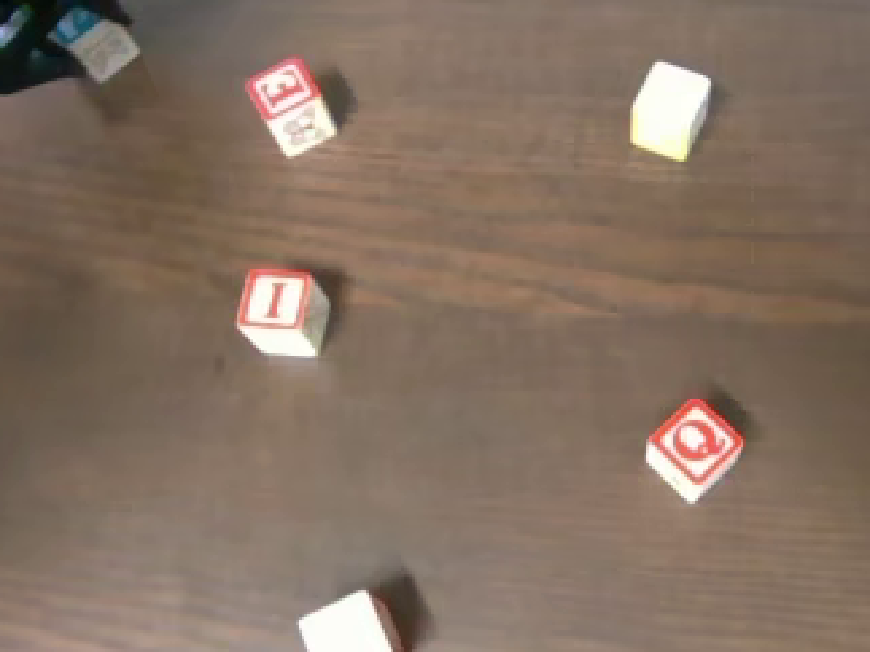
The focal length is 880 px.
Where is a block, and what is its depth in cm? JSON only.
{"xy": [696, 443], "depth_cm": 37.3}
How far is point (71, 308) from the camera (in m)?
0.443
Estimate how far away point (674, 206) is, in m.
0.440
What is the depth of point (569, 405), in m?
0.413
